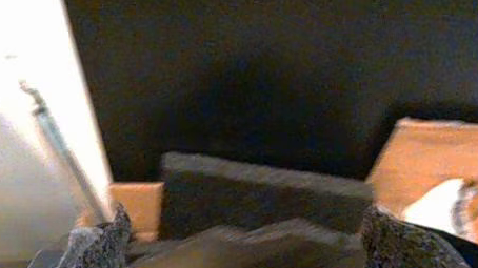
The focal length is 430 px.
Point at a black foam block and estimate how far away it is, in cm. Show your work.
Location: (208, 191)
Edges: (163, 195), (369, 202)
Apparent span = sqrt((369 - 163)^2 + (202 - 195)^2) = 206 px
Real span ≈ 22.3 cm
Depth = focal length * real span / apparent span = 430 * 22.3 / 206 = 46.5 cm
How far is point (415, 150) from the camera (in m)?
0.416
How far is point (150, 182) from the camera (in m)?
0.485
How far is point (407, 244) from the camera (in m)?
0.087
